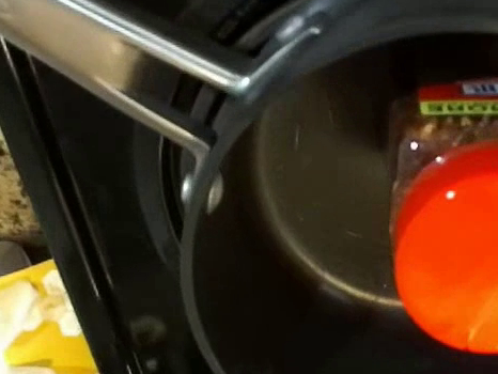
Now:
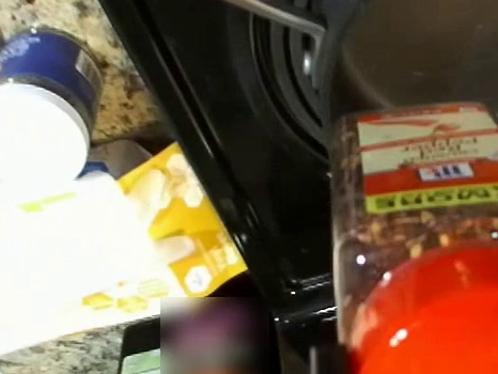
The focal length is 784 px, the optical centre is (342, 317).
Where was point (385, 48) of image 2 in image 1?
[316, 198]
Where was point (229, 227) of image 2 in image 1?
[102, 368]
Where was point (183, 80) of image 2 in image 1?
[70, 185]
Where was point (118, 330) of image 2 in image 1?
out of view
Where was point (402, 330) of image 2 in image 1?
moved
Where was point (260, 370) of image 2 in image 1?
out of view
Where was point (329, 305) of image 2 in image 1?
out of view
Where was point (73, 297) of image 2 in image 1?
out of view
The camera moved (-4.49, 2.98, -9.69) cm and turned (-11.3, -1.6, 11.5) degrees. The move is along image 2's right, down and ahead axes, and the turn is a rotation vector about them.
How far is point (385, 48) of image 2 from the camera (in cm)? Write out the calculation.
In image 1: (316, 198)
Lens distortion: small
Without the rotation = (316, 198) rotated by (11.3, 1.6, -11.5) degrees = (297, 40)
Parallax in x = 297 - 385 = -88 px
Pixels from centre = 297 - 342 = -45 px
Depth = (focal length · move right - pixels from centre · move ahead) / parallax = (784 · (-4.49) - (-45) · (-9.69)) / (-88) = (-3520.16 - 436.05) / (-88) = -3956.21 / (-88) = 45.0 cm
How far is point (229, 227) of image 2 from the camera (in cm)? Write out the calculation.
In image 1: (102, 368)
Lens distortion: small
Without the rotation = (102, 368) rotated by (11.3, 1.6, -11.5) degrees = (125, 259)
Parallax in x = 125 - 229 = -104 px
Pixels from centre = 125 - 342 = -217 px
Depth = (focal length · move right - pixels from centre · move ahead) / parallax = (784 · (-4.49) - (-217) · (-9.69)) / (-104) = (-3520.16 - 2102.73) / (-104) = -5622.89 / (-104) = 54.1 cm
